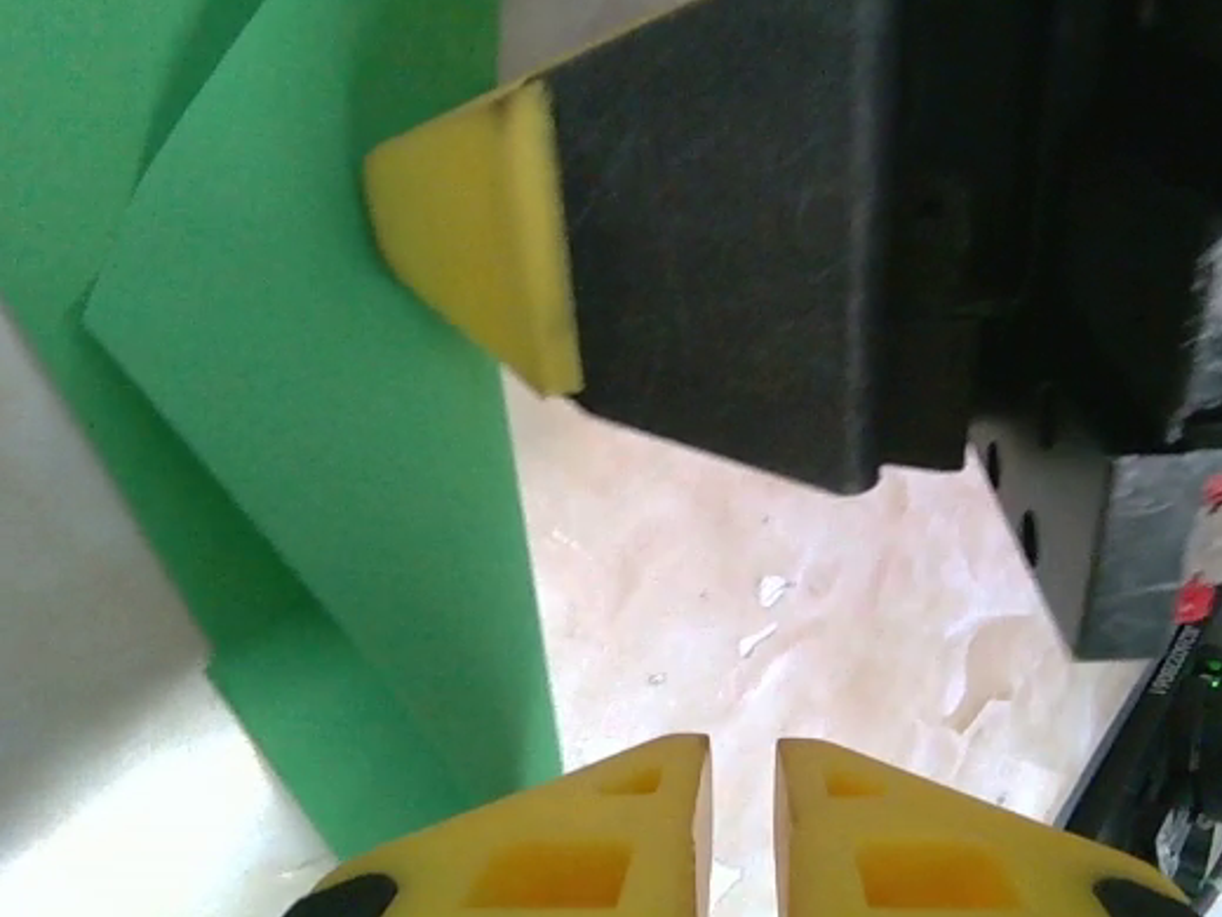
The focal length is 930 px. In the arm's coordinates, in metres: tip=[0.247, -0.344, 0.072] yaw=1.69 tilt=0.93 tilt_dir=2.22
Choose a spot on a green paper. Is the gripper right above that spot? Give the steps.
Green paper: at (341, 412)
Spot straight below the gripper: (443, 674)
Offset right in the picture ≈ -0.015 m
Offset up in the picture ≈ 0.037 m
Picture right, in the arm's axes = (cos(yaw), sin(yaw)) = (cos(1.69), sin(1.69)) = (-0.119, 0.993)
Picture up, in the arm's axes = (-sin(yaw), cos(yaw)) = (-0.993, -0.119)
Move = offset right × picture right + offset up × picture up = -0.015 × (-0.119, 0.993) + 0.037 × (-0.993, -0.119) = (-0.035, -0.019) m
New position = tip + move = (0.247, -0.344) + (-0.035, -0.019) = (0.212, -0.363) m
Length of the move = √((-0.035)² + (-0.019)²) = 0.040 m
Lined up (within 0.02 m)? 0.040 ≥ 0.02, so no
